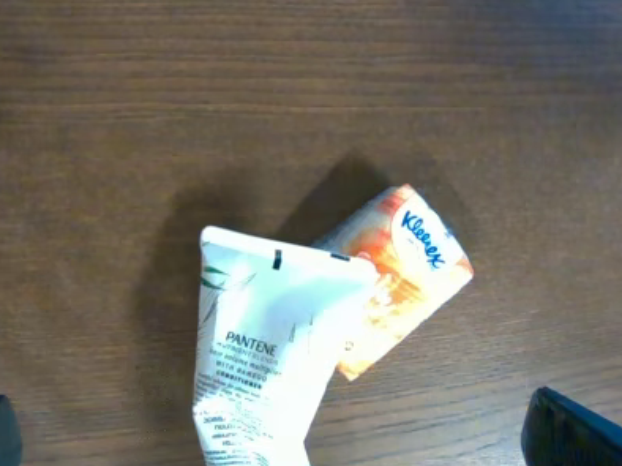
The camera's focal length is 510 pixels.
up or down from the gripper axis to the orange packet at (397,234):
down
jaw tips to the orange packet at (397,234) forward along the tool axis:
126 millimetres
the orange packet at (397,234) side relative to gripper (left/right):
right
